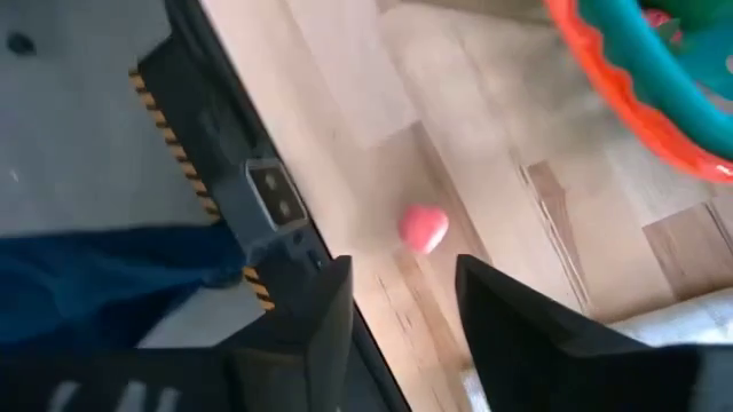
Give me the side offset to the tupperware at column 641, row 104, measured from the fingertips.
11.6 centimetres right.

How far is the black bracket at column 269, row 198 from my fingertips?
About 12.5 centimetres straight-line.

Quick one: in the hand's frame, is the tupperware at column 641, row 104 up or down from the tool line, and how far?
Should be 4.0 centimetres up.

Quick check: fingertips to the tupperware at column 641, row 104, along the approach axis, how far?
8.4 centimetres more.

